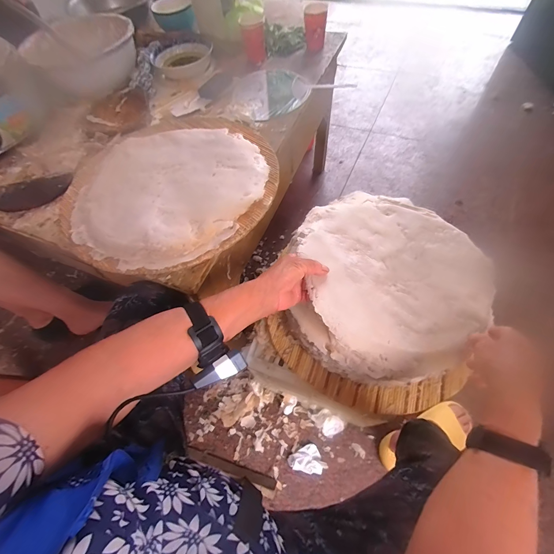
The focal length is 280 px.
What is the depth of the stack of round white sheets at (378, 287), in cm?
49.2
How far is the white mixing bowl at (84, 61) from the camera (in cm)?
72.3
